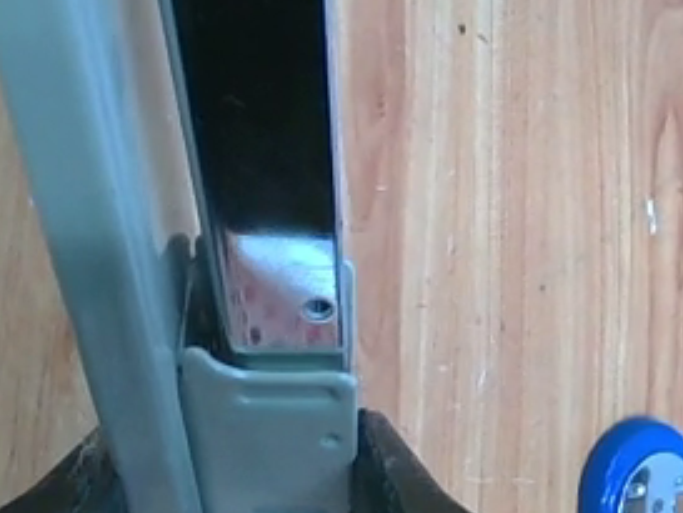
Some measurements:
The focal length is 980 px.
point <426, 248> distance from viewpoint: 22 cm
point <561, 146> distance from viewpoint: 24 cm
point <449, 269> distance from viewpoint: 22 cm
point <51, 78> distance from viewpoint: 8 cm
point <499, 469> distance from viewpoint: 23 cm
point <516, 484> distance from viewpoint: 24 cm
